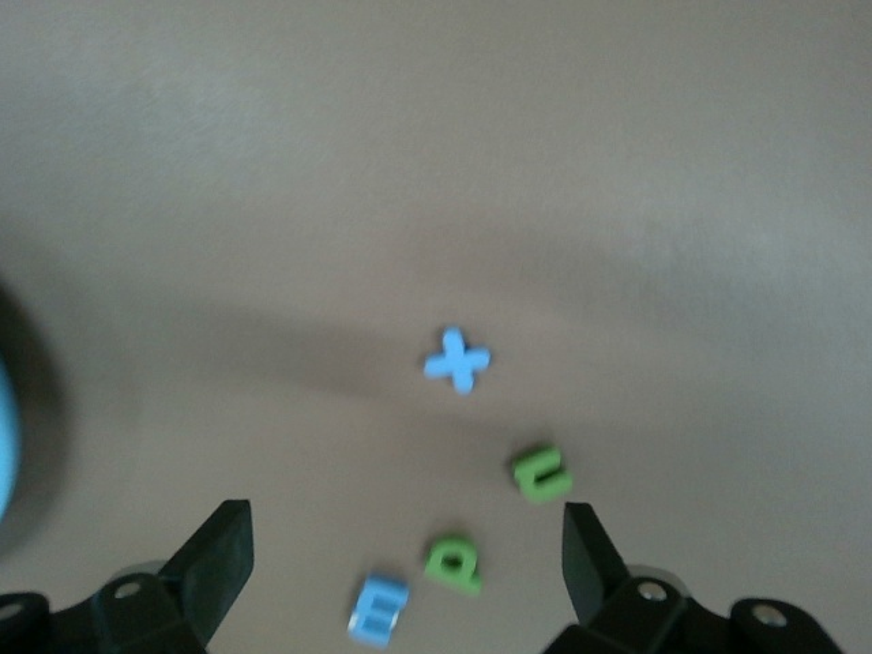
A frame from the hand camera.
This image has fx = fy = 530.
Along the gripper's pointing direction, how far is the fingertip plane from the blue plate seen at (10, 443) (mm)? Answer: 68 millimeters from the fingertips.
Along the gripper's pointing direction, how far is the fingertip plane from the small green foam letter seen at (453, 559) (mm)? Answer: 106 millimeters from the fingertips.
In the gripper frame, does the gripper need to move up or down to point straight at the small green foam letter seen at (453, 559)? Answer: To aim directly at the small green foam letter seen at (453, 559), the end effector must shift, in its own frame, down.
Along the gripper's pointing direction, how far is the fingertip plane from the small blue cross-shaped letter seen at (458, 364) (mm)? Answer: 85 millimeters from the fingertips.
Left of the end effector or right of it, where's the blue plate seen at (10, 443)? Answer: Left.
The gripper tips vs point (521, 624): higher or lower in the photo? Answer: The gripper tips are higher in the photo.
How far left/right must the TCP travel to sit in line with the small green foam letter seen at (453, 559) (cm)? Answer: Roughly 1.7 centimeters to the right for the small green foam letter seen at (453, 559).
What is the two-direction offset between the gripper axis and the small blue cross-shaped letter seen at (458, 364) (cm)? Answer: Aligning the claw with the small blue cross-shaped letter seen at (458, 364) in the end effector's frame takes 1.9 centimeters to the right and 4.0 centimeters up.
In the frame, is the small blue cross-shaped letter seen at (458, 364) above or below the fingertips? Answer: In the frame, the small blue cross-shaped letter seen at (458, 364) is above the fingertips.
